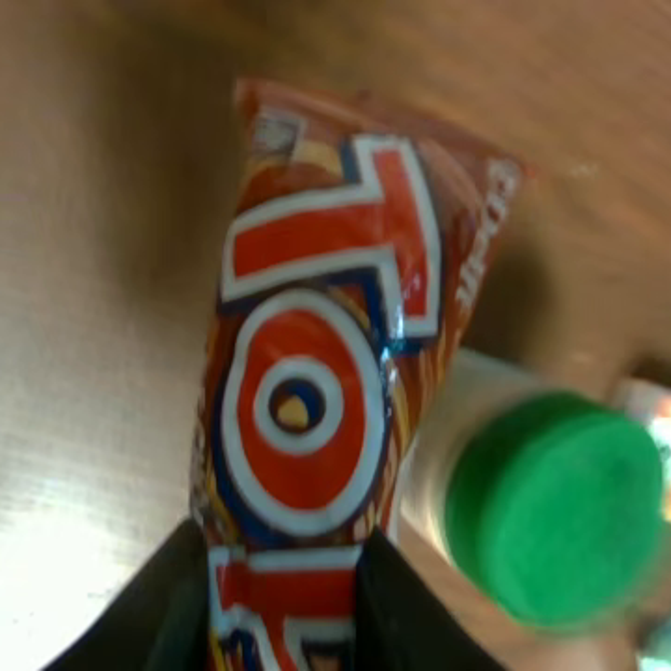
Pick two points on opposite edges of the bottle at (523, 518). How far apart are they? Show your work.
Actual size ~ 6.1 cm
Endpoints: (487, 592), (584, 397)
Apparent size = sqrt((584 - 487)**2 + (592 - 397)**2) = 218 px
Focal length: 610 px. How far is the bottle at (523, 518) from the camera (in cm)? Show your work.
Depth = focal length * actual size / apparent size = 610 * 6.1 / 218 = 17.1 cm
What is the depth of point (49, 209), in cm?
19.2
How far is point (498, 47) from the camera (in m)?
0.225
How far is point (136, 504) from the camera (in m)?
0.221
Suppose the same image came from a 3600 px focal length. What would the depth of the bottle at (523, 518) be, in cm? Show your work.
Depth = focal length * actual size / apparent size = 3600 * 6.1 / 218 = 100.7 cm
